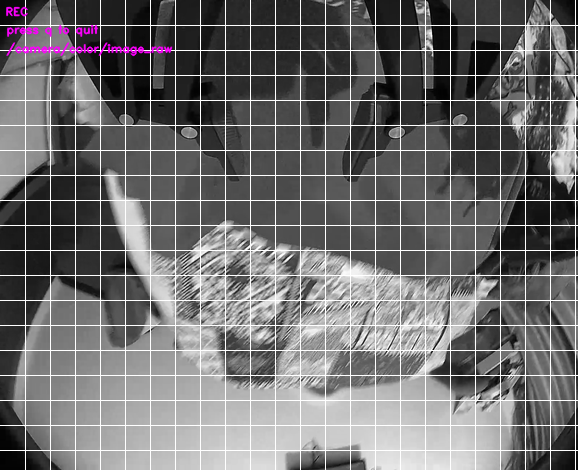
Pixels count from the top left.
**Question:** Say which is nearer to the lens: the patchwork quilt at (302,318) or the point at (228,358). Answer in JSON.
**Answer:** {"estimate": "patchwork quilt at (302,318)"}

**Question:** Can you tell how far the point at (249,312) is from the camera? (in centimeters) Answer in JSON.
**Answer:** {"estimate_cm": 34.3}

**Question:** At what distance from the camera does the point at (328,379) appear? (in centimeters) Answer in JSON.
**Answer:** {"estimate_cm": 49.1}

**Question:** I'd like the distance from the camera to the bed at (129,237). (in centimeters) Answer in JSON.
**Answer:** {"estimate_cm": 30.4}

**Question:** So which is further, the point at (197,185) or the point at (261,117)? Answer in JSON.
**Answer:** {"estimate": "point at (197,185)"}

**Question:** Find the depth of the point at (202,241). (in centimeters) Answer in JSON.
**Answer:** {"estimate_cm": 30.3}

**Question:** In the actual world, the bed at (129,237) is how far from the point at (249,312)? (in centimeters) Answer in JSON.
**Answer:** {"estimate_cm": 24.7}

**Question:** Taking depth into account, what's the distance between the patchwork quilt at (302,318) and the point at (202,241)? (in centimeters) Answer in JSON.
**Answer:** {"estimate_cm": 20.3}

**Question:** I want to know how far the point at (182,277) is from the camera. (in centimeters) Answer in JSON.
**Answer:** {"estimate_cm": 32.8}

